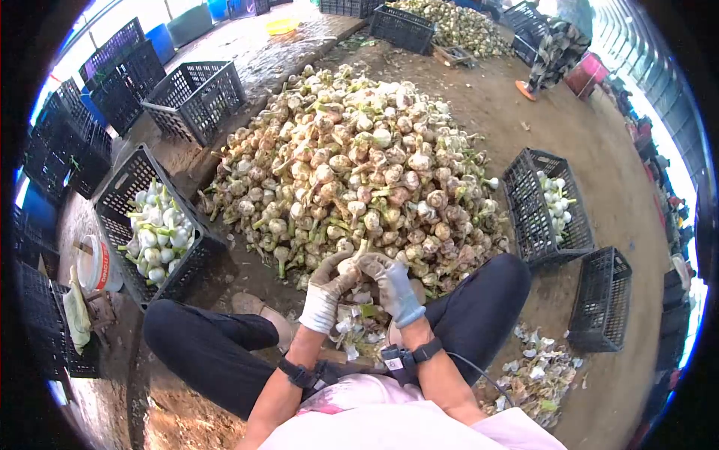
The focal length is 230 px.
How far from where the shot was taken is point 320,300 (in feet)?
1.140

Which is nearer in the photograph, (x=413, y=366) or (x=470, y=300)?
(x=413, y=366)

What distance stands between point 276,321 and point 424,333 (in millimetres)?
423

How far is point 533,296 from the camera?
0.657 meters

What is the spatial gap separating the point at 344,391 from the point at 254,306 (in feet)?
1.274

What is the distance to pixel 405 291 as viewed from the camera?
0.365 m

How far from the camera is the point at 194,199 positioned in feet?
2.154

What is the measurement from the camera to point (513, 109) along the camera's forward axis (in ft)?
3.560

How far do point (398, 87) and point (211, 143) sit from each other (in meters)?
0.752

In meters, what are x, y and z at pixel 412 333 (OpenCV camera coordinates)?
(0.082, 0.174, 0.346)

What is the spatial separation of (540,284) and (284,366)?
0.871 metres

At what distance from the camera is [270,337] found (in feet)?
1.537

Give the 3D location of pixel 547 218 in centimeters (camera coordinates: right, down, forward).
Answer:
(61.5, -3.2, 58.3)

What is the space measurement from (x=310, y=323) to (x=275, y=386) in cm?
12.8

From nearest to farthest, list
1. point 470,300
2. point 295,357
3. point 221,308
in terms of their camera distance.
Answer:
point 295,357, point 470,300, point 221,308

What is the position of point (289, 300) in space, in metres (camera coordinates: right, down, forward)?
(-0.227, 0.222, 0.659)

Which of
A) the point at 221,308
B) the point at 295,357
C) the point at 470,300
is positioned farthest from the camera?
the point at 221,308

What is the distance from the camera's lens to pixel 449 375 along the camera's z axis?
0.294 meters

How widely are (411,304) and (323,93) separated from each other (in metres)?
0.721

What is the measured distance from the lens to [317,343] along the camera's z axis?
0.331 m

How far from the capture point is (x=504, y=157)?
96.5 centimetres

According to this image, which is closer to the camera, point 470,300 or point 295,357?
point 295,357
